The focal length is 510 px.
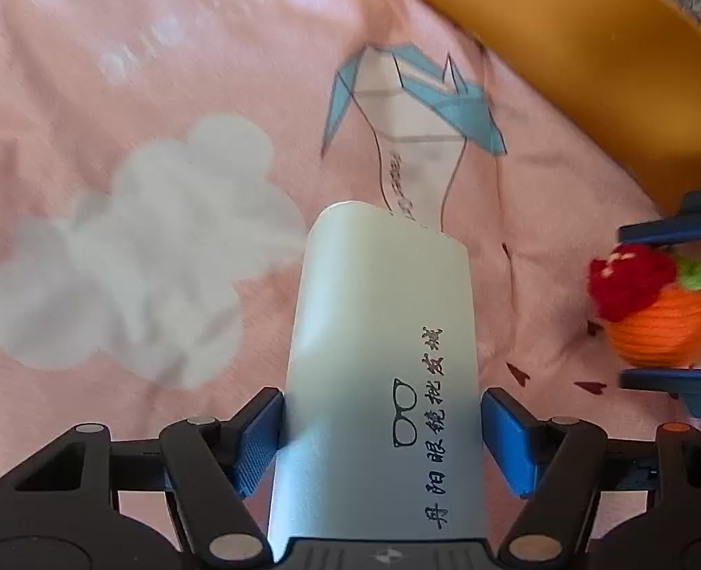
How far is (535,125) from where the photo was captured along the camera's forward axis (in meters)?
0.255

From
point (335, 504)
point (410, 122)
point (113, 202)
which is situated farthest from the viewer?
point (410, 122)

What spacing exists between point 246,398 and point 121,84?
0.166 m

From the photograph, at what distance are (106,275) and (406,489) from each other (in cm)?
15.1

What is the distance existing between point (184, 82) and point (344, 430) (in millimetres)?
190

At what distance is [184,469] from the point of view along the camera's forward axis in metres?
0.082

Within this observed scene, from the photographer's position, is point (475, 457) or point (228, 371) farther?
point (228, 371)

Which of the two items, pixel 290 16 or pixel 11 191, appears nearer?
pixel 11 191

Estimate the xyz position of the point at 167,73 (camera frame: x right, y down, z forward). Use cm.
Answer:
(-9.2, -10.4, 22.8)

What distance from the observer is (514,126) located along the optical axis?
256mm

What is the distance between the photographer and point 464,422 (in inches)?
5.30

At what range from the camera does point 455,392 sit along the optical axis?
0.138 m

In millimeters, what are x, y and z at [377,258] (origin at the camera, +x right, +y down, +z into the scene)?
(8, -8, 153)

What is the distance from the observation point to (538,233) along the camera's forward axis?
0.248m

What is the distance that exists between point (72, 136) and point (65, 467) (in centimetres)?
19.3

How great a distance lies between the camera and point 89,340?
17.2cm

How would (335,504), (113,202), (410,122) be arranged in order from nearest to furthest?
(335,504)
(113,202)
(410,122)

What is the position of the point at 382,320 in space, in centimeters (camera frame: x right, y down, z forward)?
(0.9, 1.0, 14.2)

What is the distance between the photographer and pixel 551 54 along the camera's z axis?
0.720ft

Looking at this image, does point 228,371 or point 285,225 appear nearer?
point 228,371

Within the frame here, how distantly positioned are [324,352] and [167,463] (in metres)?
0.059

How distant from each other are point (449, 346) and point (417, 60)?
6.89 inches

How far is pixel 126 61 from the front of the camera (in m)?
0.226
